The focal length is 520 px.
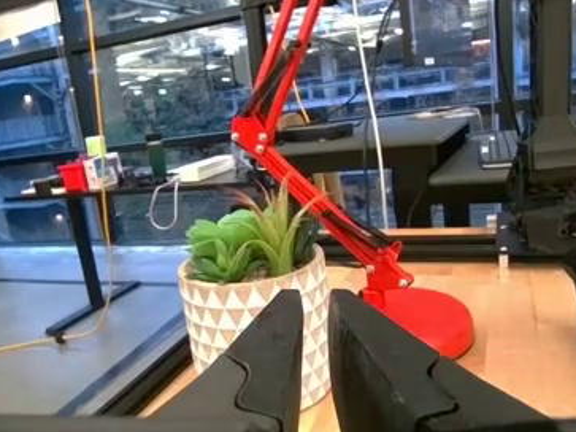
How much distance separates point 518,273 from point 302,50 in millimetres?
415

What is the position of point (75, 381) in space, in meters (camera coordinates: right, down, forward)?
(-0.910, 0.708, 2.136)

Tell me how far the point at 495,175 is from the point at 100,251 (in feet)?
10.432

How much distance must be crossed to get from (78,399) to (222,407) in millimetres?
2231

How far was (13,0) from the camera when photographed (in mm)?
3543

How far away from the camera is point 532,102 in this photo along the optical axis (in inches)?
25.91

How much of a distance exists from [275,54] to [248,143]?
105 mm

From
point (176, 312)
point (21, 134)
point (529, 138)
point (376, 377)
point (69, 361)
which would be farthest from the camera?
point (21, 134)

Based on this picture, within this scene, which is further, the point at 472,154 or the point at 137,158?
the point at 137,158

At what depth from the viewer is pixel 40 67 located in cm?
379.0

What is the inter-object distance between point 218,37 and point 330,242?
2.976m

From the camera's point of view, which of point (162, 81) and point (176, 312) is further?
point (162, 81)

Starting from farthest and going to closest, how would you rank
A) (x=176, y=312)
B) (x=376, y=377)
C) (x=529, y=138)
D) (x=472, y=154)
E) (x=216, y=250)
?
(x=176, y=312), (x=472, y=154), (x=529, y=138), (x=216, y=250), (x=376, y=377)

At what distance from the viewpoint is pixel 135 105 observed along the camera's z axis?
3707 millimetres

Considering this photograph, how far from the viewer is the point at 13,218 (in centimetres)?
416.2

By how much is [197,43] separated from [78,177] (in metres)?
1.563

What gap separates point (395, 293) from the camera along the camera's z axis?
606 millimetres

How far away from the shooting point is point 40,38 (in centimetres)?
374.0

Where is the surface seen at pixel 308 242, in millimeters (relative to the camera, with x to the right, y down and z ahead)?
(18, 23, 458)

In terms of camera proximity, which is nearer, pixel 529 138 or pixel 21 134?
pixel 529 138

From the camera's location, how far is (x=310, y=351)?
0.442 m

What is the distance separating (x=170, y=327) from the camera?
101.21 inches

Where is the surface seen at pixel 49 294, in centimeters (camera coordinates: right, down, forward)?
(-154.2, 50.7, 324.0)
